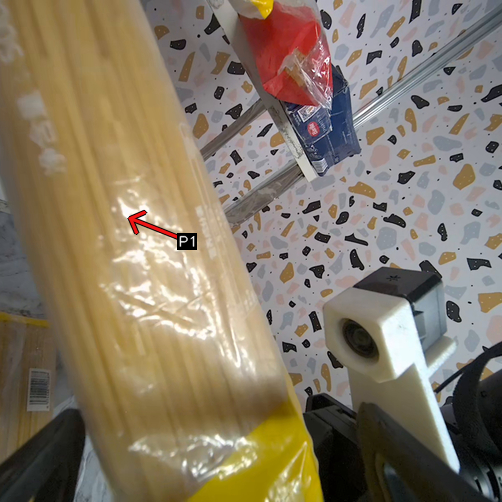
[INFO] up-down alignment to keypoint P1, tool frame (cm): up 6.7
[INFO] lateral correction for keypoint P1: left
